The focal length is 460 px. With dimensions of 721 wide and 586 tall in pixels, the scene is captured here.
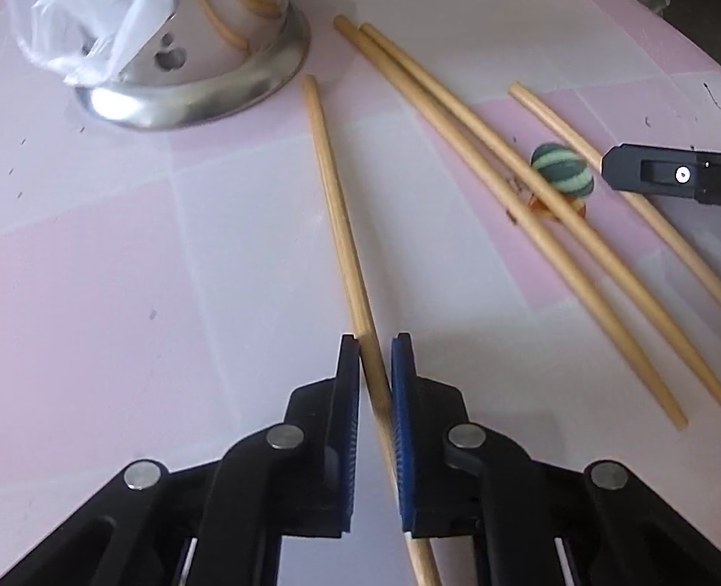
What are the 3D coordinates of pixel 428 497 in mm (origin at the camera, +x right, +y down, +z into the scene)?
(11, 35, 72)

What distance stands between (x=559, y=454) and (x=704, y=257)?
123 millimetres

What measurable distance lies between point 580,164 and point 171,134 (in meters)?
0.176

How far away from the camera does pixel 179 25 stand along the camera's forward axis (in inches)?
5.28

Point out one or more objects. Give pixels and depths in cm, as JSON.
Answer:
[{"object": "metal utensil holder", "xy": [224, 90], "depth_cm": 16.6}, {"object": "pink table", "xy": [74, 285], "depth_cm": 13.5}]

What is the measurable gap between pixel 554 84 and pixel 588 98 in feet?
0.067

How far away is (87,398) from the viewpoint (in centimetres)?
12.1

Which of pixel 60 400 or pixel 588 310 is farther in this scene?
pixel 588 310

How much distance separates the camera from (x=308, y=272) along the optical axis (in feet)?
0.483

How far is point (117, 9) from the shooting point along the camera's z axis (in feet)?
0.343

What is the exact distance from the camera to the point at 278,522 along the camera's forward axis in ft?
0.228

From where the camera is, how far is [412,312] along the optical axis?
145 millimetres

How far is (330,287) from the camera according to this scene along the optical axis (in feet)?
0.478

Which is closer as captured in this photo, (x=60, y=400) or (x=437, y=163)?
(x=60, y=400)

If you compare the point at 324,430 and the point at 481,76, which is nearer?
the point at 324,430

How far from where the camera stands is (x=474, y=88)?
19.4cm

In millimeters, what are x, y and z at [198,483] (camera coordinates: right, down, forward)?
(-29, 35, 75)

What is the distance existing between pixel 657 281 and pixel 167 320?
184mm
